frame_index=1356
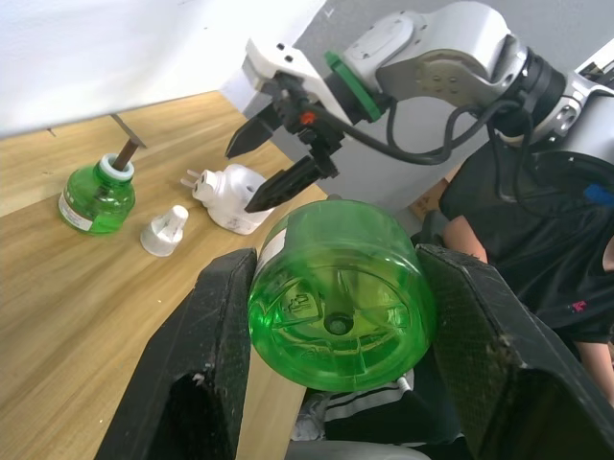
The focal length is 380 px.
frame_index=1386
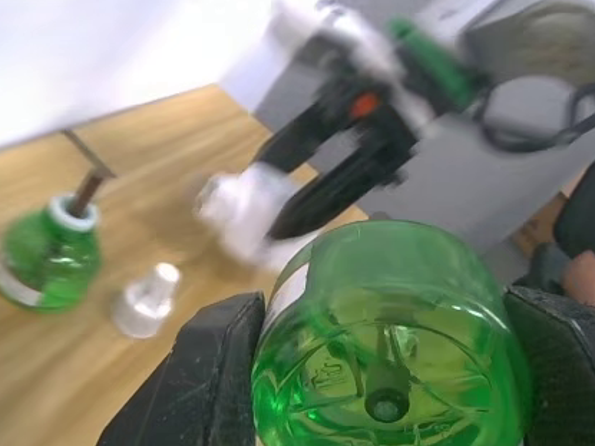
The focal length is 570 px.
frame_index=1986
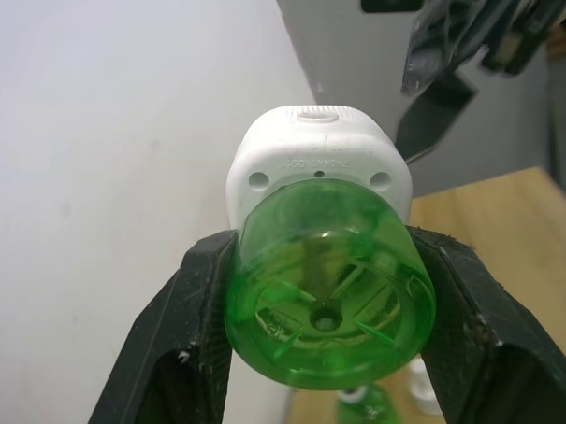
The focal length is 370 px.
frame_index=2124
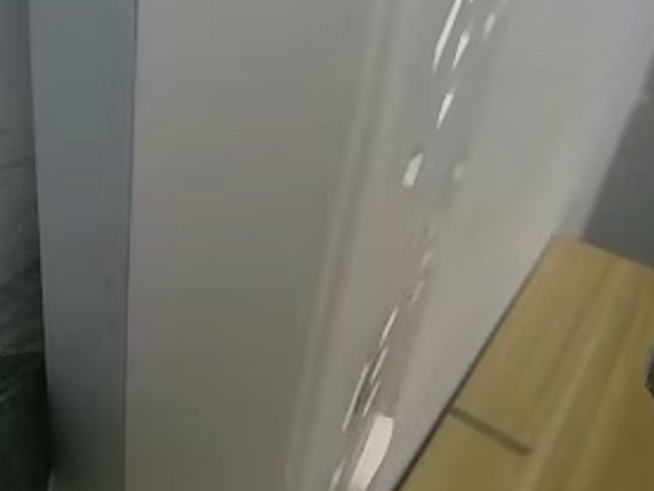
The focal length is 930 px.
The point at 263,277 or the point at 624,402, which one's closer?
point at 263,277

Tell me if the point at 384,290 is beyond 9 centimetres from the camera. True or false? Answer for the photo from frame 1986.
false

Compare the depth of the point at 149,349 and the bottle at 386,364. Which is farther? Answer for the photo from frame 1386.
point at 149,349

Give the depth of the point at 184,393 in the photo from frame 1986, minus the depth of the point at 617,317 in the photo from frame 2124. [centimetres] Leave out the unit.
-49.0

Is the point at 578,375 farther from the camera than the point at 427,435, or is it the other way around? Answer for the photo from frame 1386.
point at 427,435

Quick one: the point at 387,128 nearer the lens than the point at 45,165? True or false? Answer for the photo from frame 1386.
true

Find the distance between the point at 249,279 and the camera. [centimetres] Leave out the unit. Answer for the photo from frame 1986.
7.0

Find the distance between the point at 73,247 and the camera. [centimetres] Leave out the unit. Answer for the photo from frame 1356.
24.1

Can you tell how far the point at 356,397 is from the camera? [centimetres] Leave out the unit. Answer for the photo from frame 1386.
8.7

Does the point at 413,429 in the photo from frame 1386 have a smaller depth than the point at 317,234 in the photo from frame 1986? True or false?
false

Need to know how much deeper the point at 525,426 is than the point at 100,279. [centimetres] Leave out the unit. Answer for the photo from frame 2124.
37.5

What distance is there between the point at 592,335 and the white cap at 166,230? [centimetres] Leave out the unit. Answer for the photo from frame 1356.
106.5

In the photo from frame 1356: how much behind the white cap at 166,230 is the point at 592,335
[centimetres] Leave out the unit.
65.3

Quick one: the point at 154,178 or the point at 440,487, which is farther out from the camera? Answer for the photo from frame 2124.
point at 440,487

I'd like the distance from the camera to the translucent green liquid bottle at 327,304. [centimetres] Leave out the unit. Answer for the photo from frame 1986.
7.3

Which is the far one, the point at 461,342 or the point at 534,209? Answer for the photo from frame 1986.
point at 534,209

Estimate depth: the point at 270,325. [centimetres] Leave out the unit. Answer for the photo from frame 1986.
7.5

